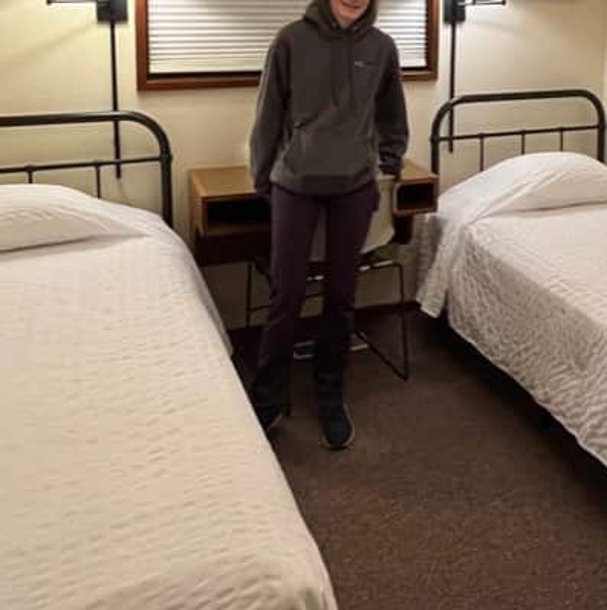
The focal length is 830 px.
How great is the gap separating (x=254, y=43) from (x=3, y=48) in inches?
34.6

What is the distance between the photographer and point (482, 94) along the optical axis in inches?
138

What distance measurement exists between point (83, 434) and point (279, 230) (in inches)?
44.6

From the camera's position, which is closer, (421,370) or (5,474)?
(5,474)

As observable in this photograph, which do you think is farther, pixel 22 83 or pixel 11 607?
pixel 22 83

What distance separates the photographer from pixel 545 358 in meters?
2.55

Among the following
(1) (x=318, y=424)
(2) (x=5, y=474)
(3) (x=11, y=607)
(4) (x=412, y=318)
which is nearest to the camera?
(3) (x=11, y=607)

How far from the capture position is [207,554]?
1.37m

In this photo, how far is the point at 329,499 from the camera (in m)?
2.59

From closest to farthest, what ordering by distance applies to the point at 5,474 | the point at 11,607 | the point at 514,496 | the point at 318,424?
the point at 11,607 → the point at 5,474 → the point at 514,496 → the point at 318,424

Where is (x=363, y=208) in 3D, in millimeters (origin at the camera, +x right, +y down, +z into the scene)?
(195, -315, 2694)

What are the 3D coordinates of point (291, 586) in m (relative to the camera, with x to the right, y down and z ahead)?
(-0.01, 0.40, 1.33)

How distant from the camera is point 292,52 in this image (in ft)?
8.31

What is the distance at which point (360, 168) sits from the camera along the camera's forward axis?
8.58 feet

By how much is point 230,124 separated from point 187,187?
30 cm

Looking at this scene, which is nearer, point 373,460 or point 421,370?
point 373,460

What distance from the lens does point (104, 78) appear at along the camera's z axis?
3099 millimetres

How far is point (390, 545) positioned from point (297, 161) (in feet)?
3.70

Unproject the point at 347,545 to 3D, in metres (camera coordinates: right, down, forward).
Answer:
(0.13, 0.62, 2.38)

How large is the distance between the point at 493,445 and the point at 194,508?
1527 millimetres

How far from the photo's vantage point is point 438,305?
3239 millimetres

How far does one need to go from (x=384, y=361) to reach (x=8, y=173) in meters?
1.56

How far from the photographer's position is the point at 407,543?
2364mm
